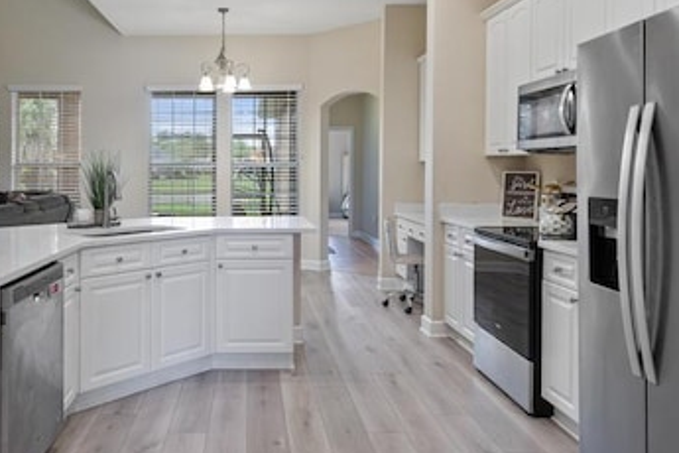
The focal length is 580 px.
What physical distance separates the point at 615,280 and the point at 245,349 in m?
2.21

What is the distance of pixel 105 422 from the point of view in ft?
9.39

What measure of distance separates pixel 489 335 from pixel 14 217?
375 cm

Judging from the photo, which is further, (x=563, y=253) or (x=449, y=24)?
(x=449, y=24)

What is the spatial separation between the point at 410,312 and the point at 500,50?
2.43 m

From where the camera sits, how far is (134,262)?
3097 millimetres

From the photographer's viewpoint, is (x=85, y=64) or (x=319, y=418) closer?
(x=319, y=418)

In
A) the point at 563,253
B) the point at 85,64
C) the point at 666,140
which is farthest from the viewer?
the point at 85,64

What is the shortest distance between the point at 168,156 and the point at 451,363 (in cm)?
484

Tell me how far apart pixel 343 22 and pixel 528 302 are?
4838mm

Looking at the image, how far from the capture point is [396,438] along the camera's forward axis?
2957 mm

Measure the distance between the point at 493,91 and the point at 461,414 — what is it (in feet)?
7.69

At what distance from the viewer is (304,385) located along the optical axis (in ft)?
11.7

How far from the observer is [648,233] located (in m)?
2.01

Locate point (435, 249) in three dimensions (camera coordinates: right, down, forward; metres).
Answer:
(0.71, 0.16, 4.69)

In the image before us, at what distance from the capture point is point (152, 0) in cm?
578

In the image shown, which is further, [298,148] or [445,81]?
[298,148]

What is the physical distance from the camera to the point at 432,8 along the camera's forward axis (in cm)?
463

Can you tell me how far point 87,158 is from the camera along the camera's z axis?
7.15m

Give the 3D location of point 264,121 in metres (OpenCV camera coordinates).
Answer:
(-1.03, -1.42, 7.65)

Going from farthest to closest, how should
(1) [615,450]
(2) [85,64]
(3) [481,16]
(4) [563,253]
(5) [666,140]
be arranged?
(2) [85,64] > (3) [481,16] > (4) [563,253] > (1) [615,450] > (5) [666,140]

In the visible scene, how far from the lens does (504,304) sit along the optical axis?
11.6ft

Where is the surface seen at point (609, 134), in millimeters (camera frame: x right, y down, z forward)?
(950, -339, 2274)
